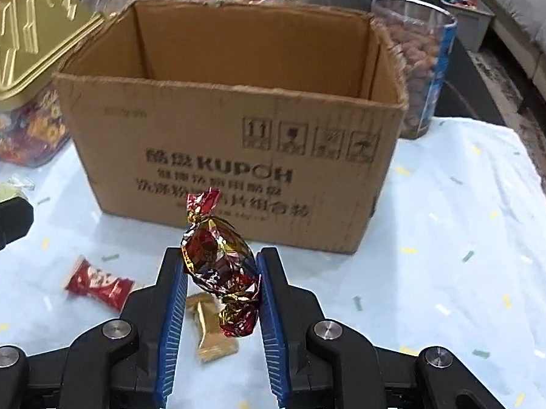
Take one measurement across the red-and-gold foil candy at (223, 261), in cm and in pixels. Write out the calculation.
Real size ~ 2.0 cm
Edge pixels: (192, 279), (250, 247)
Size in pixels = sqrt((250 - 192)**2 + (279 - 247)**2) = 66 px
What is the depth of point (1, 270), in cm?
29.4
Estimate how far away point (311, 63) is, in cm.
33.8
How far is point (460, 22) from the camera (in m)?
1.338
